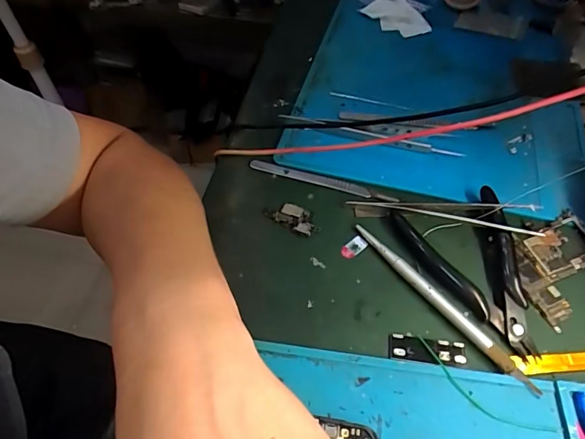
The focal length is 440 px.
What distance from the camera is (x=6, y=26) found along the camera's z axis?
101.2 cm

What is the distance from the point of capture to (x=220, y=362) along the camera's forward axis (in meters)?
0.171

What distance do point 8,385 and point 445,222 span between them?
0.408 meters

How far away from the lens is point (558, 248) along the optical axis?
0.297 metres

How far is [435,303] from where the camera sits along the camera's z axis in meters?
0.272

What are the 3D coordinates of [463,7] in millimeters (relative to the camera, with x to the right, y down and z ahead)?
(185, -230, 471)

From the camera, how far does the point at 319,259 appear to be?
0.296 metres

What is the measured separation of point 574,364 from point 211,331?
21.5 cm

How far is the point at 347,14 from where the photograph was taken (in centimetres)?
44.4

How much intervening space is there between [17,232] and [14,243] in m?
0.029

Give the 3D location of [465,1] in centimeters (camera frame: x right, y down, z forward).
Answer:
(18.6, -23.5, 46.9)

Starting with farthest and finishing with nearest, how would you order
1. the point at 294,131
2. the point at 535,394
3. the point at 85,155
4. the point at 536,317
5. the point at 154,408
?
the point at 294,131 > the point at 85,155 > the point at 536,317 > the point at 535,394 > the point at 154,408

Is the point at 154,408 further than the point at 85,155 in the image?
No

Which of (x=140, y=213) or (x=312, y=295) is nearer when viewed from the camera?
(x=140, y=213)

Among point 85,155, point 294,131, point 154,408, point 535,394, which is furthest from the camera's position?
point 294,131

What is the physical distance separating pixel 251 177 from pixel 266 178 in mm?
12

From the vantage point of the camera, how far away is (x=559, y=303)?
0.274 metres

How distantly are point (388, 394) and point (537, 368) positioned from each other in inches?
3.48

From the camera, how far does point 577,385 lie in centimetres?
24.1

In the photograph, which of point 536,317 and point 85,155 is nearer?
point 536,317

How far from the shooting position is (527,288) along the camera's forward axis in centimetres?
27.9

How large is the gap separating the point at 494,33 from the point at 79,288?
3.372ft

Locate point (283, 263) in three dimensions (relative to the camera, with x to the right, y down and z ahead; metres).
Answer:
(-0.006, 0.030, 0.297)
